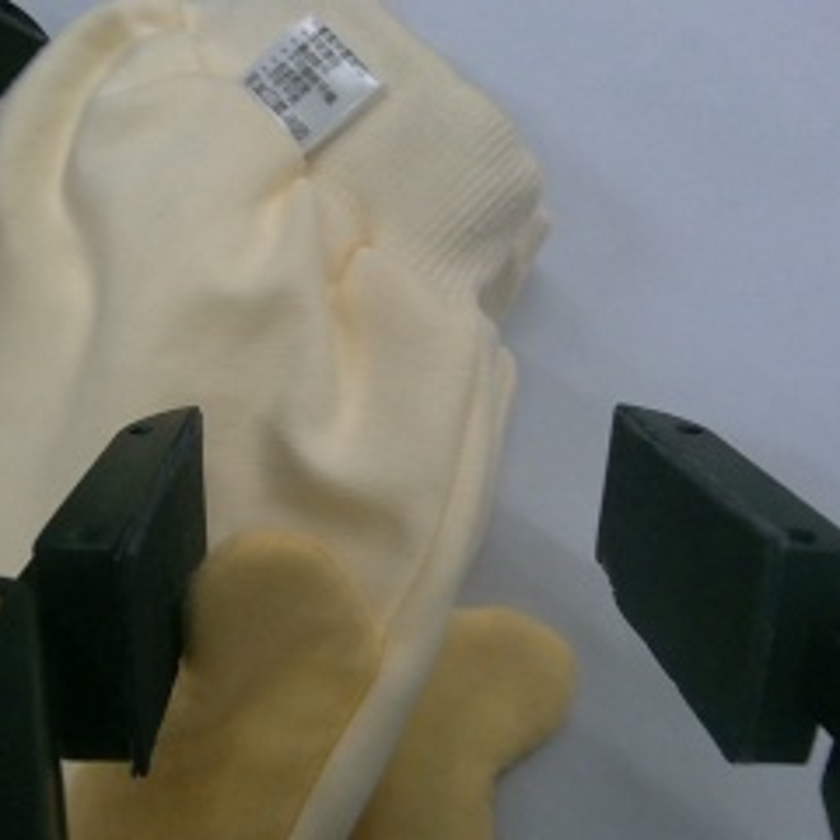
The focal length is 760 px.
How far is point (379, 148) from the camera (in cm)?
10.4
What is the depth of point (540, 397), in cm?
14.9
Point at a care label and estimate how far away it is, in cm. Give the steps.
Location: (313, 82)
Opposite edges: (277, 116), (349, 49)
Apparent span = √((349 − 277)² + (116 − 49)²) = 98 px
Actual span ≈ 1.6 cm
Distance from the camera = focal length × actual span ÷ apparent span = 760 × 1.6 ÷ 98 = 12.4 cm
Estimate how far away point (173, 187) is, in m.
0.10
